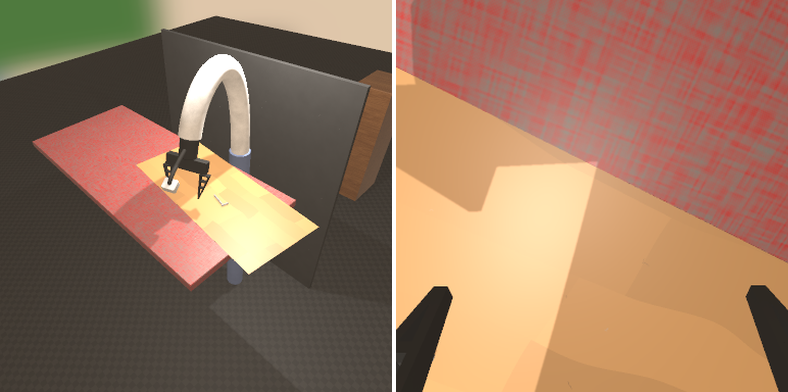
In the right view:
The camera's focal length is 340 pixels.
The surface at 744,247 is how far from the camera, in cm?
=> About 15.6 cm.
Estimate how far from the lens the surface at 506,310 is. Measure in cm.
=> About 16.7 cm.
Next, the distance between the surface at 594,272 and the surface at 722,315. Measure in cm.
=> About 7.1 cm.
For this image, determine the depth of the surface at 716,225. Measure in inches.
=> About 5.9 in.
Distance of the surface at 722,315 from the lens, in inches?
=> About 6.8 in.
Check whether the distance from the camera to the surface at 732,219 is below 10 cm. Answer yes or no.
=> No.
